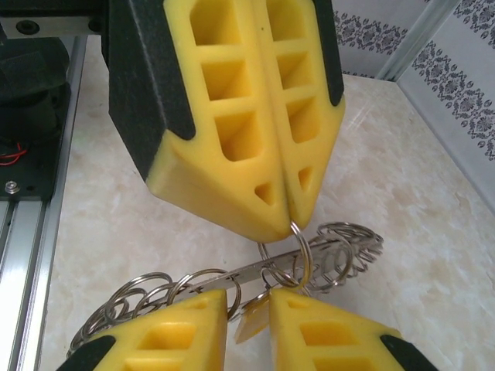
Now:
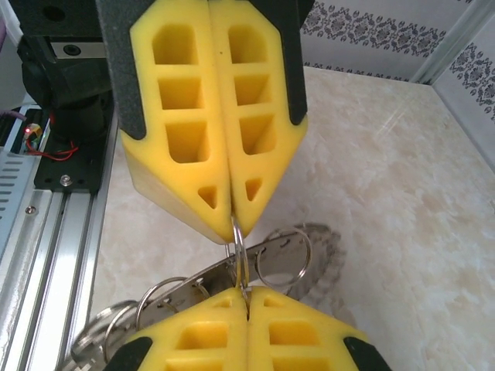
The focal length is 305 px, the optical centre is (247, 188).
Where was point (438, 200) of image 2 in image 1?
[408, 194]
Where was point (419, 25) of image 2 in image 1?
[382, 22]
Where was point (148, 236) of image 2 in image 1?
[110, 245]
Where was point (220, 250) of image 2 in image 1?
[189, 255]
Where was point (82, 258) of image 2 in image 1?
[33, 274]
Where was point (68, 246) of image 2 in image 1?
[16, 261]
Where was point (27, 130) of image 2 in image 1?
out of view
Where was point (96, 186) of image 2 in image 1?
[49, 193]
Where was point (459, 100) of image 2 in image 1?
[422, 96]
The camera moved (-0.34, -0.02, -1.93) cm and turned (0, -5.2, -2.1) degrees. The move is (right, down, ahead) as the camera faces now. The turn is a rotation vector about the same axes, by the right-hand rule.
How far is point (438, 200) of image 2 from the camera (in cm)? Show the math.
Match in image 1: (408, 194)
Lens distortion: small
Corrected for the turn = (408, 194) rotated by (0, 5.2, 2.1) degrees = (445, 201)
Disparity in x = 445 - 438 = 7 px, too small to triangulate
Estimated depth ~ 51.6 cm
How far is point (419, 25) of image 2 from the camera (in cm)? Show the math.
Match in image 1: (382, 22)
Lens distortion: small
Corrected for the turn = (382, 22) rotated by (0, 5.2, 2.1) degrees = (423, 20)
Disparity in y = 20 - 25 = -5 px, too small to triangulate
Estimated depth ~ 69.4 cm
